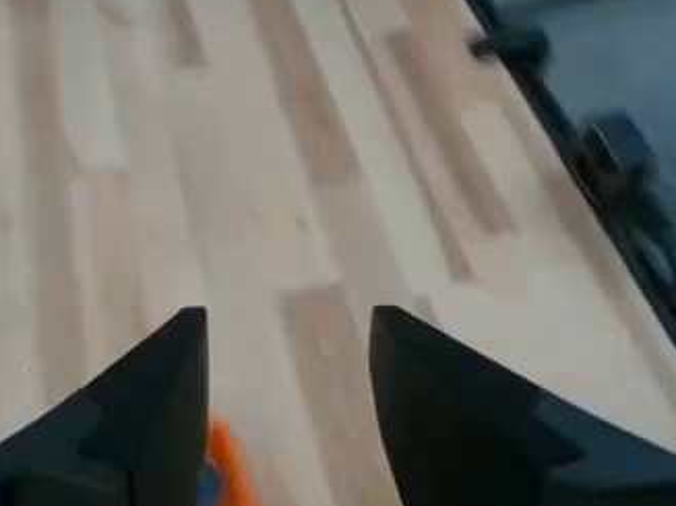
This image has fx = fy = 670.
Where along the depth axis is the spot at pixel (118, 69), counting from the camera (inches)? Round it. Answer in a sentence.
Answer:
The spot at pixel (118, 69) has a depth from the camera of 22 in.
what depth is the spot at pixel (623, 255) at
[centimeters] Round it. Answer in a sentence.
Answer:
In camera coordinates, the spot at pixel (623, 255) has a depth of 50 cm.
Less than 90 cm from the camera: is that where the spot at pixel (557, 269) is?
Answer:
Yes.
